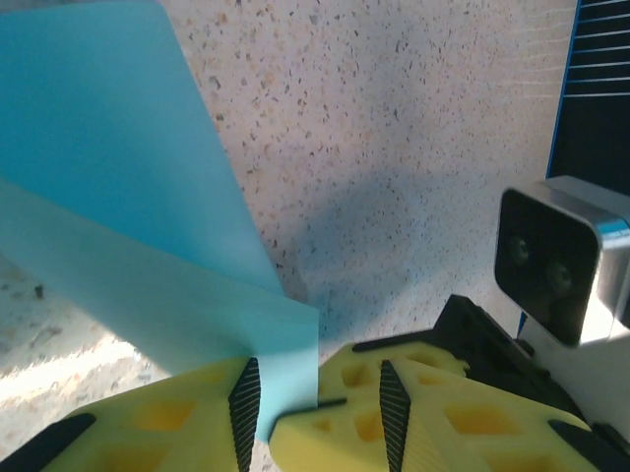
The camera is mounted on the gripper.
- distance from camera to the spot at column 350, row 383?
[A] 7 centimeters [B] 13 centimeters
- B
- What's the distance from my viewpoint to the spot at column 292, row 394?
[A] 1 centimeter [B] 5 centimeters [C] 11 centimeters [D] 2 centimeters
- C
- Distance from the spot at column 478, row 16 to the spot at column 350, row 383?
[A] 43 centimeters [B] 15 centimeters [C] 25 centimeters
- C
